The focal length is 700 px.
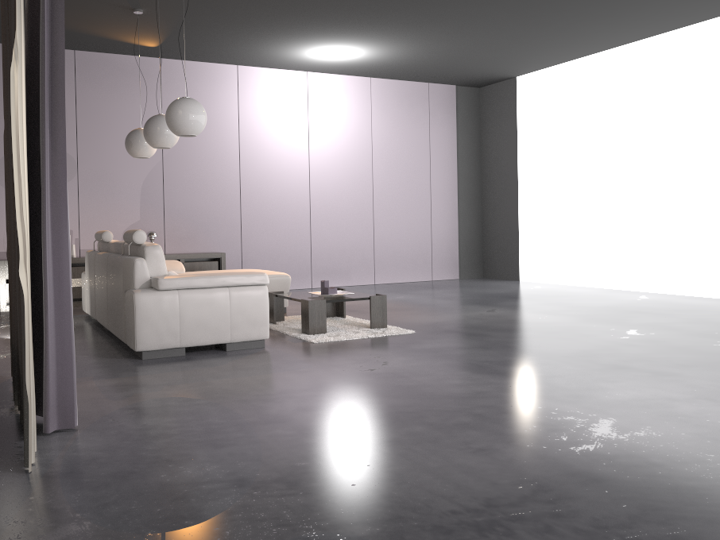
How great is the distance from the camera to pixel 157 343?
464cm

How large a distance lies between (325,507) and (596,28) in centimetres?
709

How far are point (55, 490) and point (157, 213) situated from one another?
6.73m

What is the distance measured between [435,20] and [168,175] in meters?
3.80

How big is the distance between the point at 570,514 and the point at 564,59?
821cm

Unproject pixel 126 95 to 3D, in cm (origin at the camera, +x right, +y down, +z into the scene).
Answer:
(-285, -213, 850)

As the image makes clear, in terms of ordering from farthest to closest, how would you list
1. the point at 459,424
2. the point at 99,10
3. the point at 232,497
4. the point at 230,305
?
the point at 99,10
the point at 230,305
the point at 459,424
the point at 232,497

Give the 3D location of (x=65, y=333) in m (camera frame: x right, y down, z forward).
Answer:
(-1.24, 0.27, 2.97)

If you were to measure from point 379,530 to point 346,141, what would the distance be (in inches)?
328

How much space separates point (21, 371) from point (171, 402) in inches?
32.4

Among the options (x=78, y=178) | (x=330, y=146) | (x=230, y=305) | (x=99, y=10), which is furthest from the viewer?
(x=330, y=146)

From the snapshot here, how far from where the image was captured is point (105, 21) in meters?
7.09

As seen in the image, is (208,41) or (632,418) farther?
(208,41)

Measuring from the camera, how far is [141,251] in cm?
494

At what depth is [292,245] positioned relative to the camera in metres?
9.61

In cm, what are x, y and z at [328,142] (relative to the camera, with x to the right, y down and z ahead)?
(-44, -179, 979)

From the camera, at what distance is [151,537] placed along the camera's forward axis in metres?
1.98

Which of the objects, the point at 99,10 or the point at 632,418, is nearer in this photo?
the point at 632,418

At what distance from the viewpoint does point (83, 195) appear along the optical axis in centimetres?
832

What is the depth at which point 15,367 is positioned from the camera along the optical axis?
339cm

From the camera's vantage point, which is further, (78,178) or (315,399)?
(78,178)

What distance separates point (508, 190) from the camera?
10.5 metres

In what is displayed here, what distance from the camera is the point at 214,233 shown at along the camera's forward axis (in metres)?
9.09
